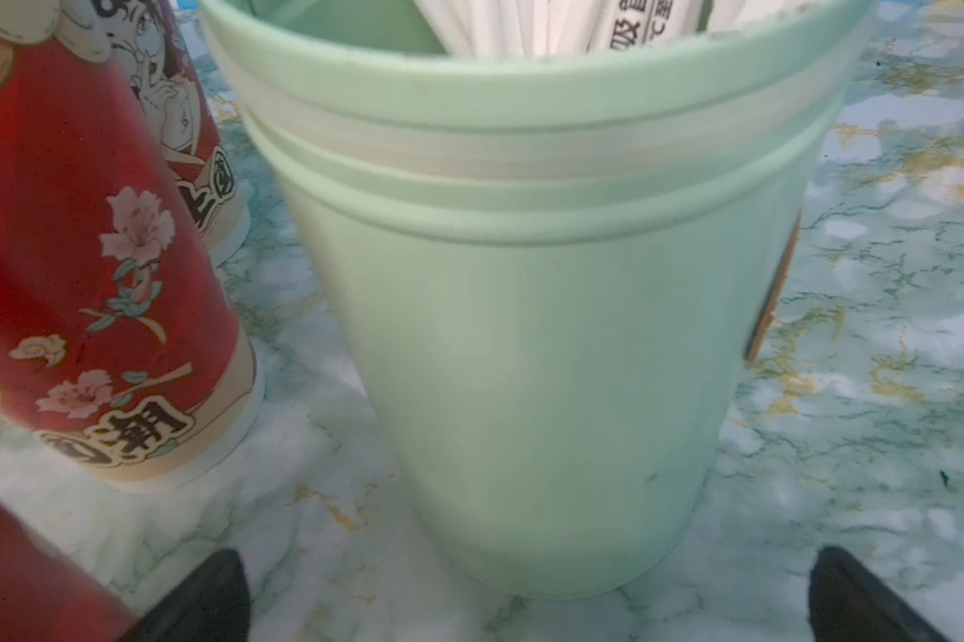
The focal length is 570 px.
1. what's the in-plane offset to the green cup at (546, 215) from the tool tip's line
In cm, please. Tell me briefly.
You'd go 0.4cm right and 6.0cm up.
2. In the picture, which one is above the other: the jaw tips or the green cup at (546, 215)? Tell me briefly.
In the picture, the green cup at (546, 215) is above the jaw tips.
